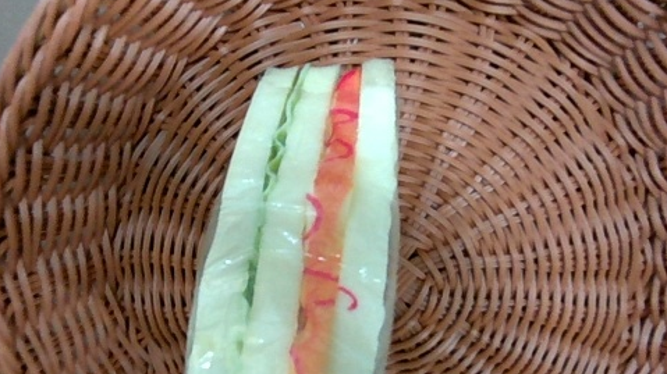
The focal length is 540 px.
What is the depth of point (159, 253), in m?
0.226
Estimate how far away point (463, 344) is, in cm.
22.6
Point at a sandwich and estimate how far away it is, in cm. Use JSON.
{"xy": [291, 338], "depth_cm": 13.2}
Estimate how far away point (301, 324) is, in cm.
13.4
